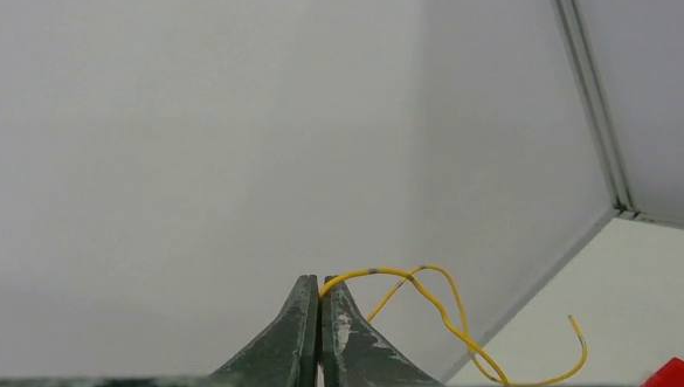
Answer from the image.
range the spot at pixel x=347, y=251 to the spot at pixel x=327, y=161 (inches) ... 5
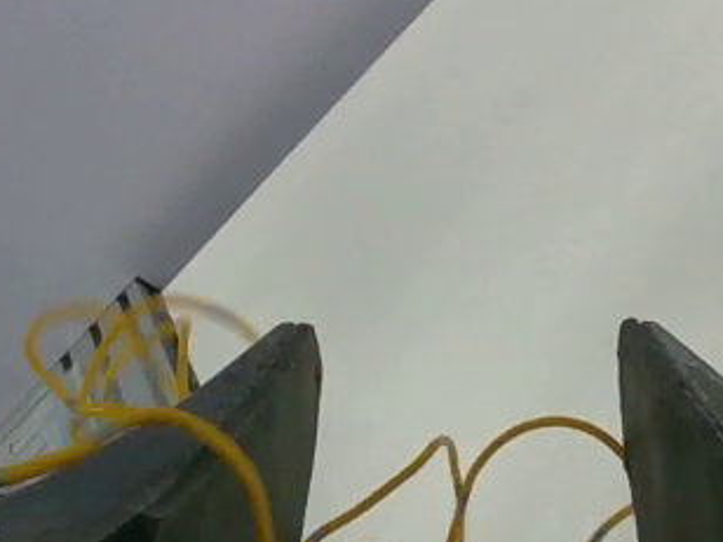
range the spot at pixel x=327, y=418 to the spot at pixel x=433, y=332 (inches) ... 3
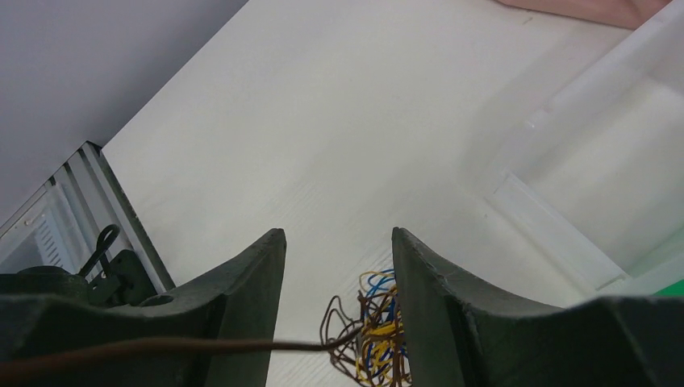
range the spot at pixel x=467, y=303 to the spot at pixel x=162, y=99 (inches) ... 20
